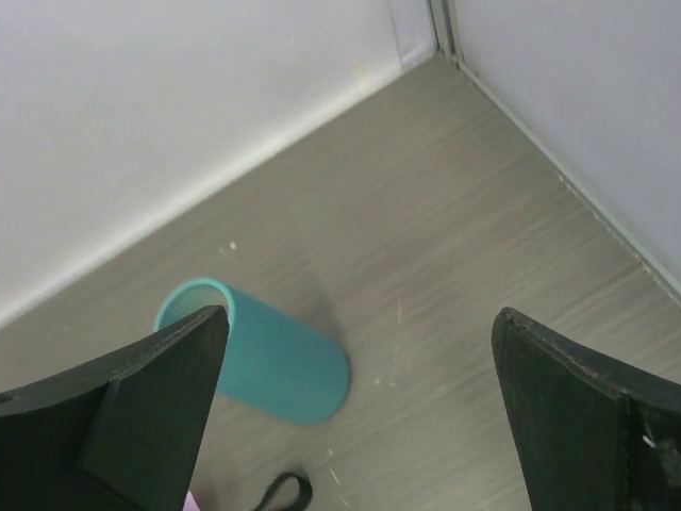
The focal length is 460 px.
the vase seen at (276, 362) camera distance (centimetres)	37.5
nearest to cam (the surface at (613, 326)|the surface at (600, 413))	surface at (600, 413)
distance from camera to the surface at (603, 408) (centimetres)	7.7
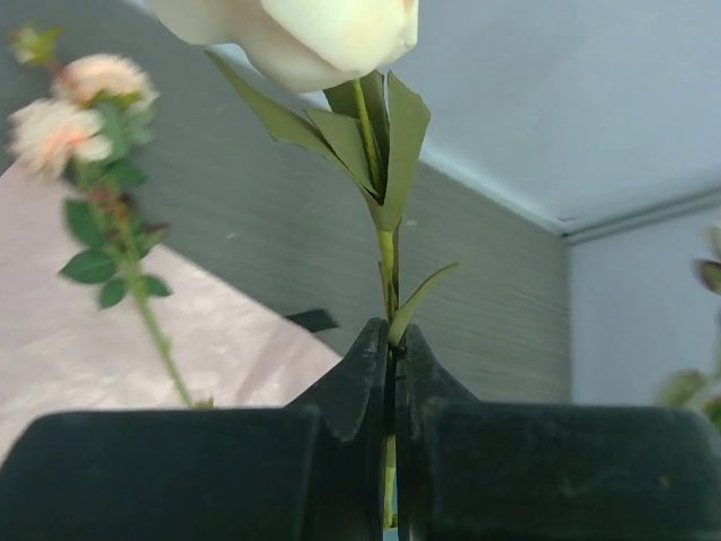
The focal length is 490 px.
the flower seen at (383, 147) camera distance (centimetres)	10.9
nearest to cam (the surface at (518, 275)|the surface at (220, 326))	surface at (220, 326)
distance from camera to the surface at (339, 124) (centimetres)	10.5
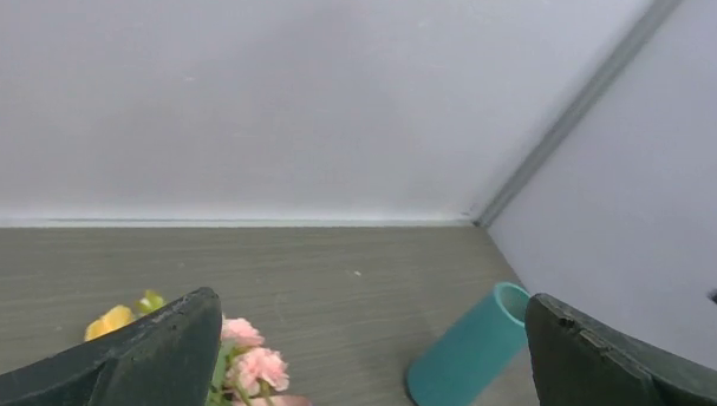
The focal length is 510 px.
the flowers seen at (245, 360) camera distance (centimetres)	58.9
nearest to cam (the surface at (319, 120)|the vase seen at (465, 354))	vase seen at (465, 354)
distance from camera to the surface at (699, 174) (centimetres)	80.3
